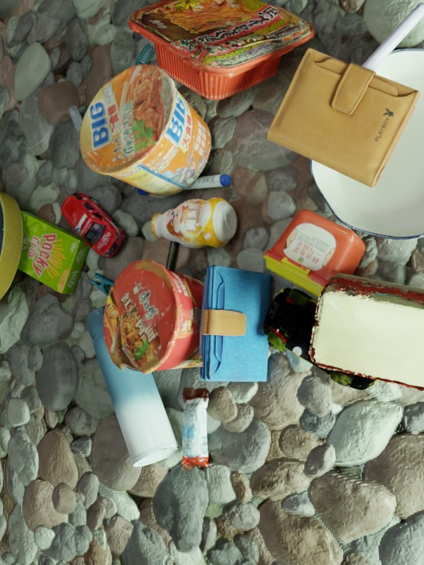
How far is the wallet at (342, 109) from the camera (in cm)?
76.1
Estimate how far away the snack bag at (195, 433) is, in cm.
90.7
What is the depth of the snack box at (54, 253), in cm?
110.8
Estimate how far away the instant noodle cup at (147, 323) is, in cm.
88.5
